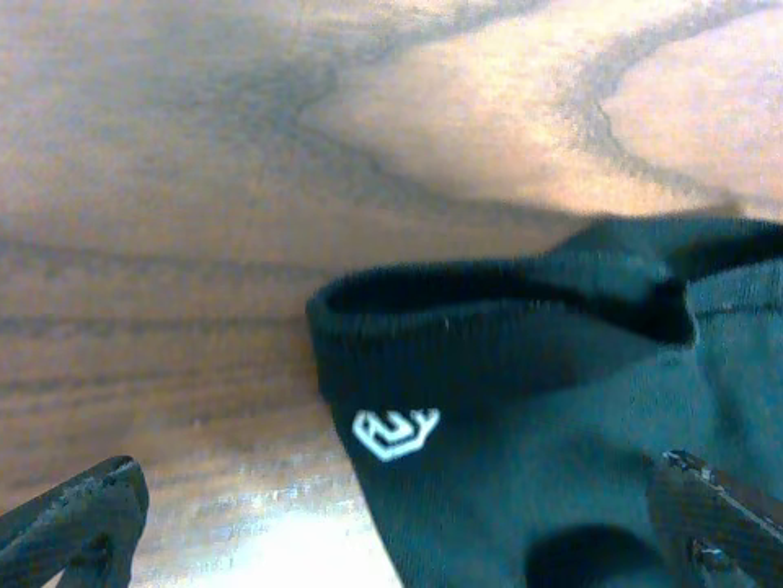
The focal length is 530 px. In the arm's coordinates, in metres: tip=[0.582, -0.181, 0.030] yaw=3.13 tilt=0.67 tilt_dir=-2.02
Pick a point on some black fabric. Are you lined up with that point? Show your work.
Black fabric: pixel (697, 291)
Where the gripper would land if lowered straight down: (357, 460)
Offset right in the picture ≈ 0.097 m
Offset up in the picture ≈ 0.044 m
Picture right, in the arm's axes = (cos(yaw), sin(yaw)) = (cos(3.13), sin(3.13)) = (-1.000, 0.012)
Picture up, in the arm's axes = (-sin(yaw), cos(yaw)) = (-0.012, -1.000)
Move = offset right · picture right + offset up · picture up = 0.097 · (-1.000, 0.012) + 0.044 · (-0.012, -1.000) = (-0.098, -0.043) m
Goal = tip + move = (0.582, -0.181) + (-0.098, -0.043) = (0.484, -0.224) m
Length of the move = √((-0.098)² + (-0.043)²) = 0.107 m
Lined up (within 0.02 m)? 0.107 ≥ 0.02, so no
